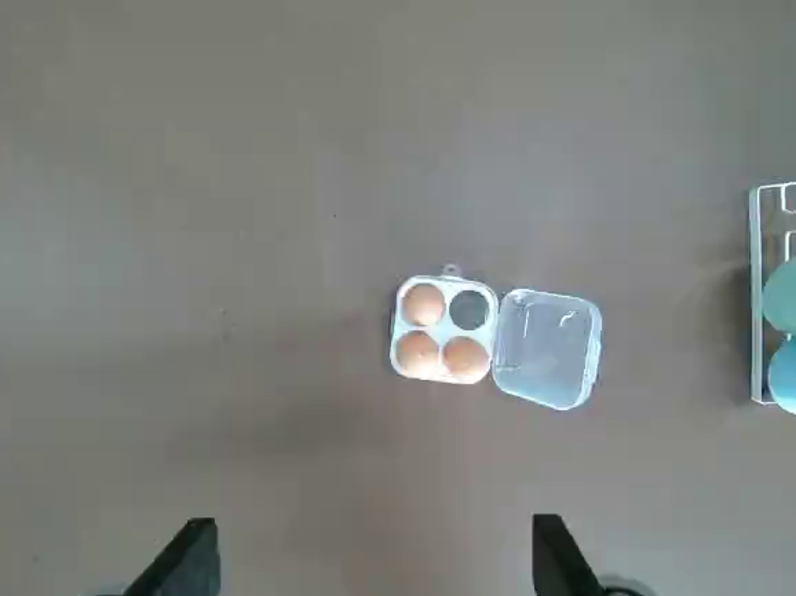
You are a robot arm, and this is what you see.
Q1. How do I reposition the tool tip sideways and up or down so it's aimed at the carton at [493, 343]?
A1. Right 91 mm, up 0 mm.

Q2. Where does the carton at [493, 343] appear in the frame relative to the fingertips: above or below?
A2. Above.

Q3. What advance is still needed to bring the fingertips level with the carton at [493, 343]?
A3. ~380 mm.

